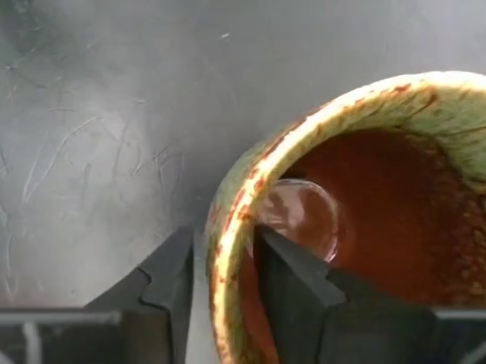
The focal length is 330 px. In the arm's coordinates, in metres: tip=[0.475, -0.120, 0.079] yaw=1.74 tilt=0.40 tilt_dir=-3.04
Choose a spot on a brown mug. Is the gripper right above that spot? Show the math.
Brown mug: pixel (448, 109)
Where the gripper would land: (225, 242)
Offset right in the picture ≈ 0.054 m
Offset up in the picture ≈ 0.036 m
Picture right, in the arm's axes = (cos(yaw), sin(yaw)) = (cos(1.74), sin(1.74)) = (-0.168, 0.986)
Picture up, in the arm's axes = (-sin(yaw), cos(yaw)) = (-0.986, -0.168)
Move = offset right · picture right + offset up · picture up = 0.054 · (-0.168, 0.986) + 0.036 · (-0.986, -0.168) = (-0.045, 0.047) m
Target = tip + move = (0.475, -0.120) + (-0.045, 0.047) = (0.430, -0.073) m
Length of the move = √((-0.045)² + 0.047²) = 0.065 m
Lined up (within 0.02 m)? 0.065 ≥ 0.02, so no
